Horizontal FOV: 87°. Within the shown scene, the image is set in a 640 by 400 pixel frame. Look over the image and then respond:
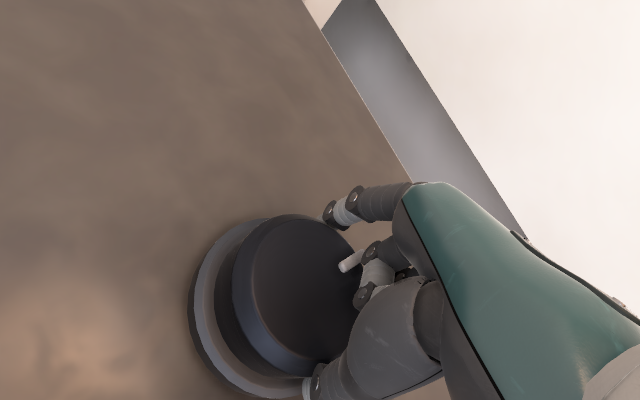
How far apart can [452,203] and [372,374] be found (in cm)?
6.2

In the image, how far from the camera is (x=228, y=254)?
0.18 metres

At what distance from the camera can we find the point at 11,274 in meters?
0.15

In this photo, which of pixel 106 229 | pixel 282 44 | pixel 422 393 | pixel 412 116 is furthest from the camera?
pixel 412 116

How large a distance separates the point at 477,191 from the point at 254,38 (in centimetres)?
47.0

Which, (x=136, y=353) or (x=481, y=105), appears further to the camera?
(x=481, y=105)

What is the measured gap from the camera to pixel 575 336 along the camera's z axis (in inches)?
2.49

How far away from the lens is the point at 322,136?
0.31 meters

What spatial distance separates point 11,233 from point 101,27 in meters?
0.15

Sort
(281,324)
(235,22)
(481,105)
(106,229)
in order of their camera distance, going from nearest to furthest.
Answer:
(281,324), (106,229), (235,22), (481,105)

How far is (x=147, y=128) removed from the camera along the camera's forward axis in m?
0.22

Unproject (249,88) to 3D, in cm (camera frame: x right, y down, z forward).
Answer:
(-5.9, -9.4, 28.3)

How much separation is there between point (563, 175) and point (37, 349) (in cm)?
48.3

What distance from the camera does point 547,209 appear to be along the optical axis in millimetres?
412

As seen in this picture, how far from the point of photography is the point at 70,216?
173 millimetres

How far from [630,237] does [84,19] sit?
53.9cm

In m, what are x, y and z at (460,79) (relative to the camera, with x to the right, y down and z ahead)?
(0.183, -0.157, 0.437)

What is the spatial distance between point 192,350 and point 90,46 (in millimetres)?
201

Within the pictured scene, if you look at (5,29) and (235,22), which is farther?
(235,22)

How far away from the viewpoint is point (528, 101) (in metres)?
0.39

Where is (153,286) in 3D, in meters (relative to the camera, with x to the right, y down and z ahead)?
(-0.089, 0.046, 0.180)

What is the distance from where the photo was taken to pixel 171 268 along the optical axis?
0.19 meters

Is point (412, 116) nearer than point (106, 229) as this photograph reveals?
No
